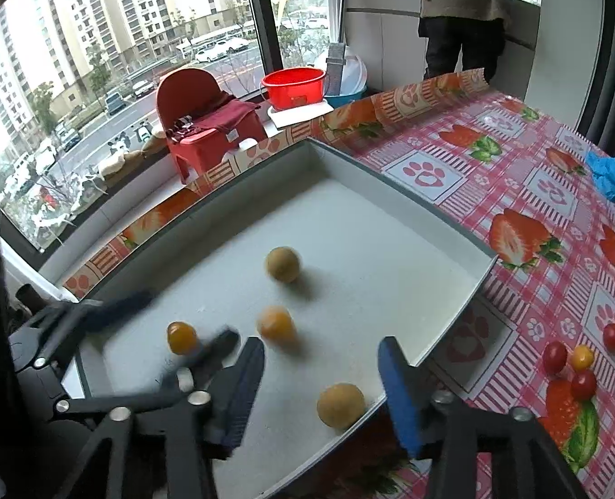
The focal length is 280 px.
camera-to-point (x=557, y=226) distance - 21.0 cm
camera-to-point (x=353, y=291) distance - 19.8 cm
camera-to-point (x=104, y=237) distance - 118.7 cm
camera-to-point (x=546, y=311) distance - 16.2 cm
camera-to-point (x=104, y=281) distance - 19.9 cm
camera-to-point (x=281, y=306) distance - 19.8 cm
